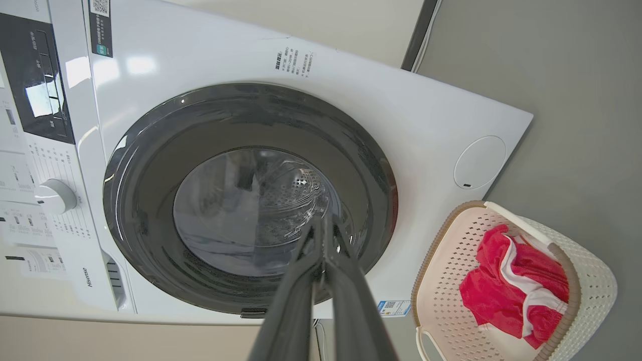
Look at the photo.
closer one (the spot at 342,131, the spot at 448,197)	the spot at 342,131
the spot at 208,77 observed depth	12.8 inches
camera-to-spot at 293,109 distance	12.7 inches
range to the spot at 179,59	12.2 inches
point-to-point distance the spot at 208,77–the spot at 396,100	10.5 inches
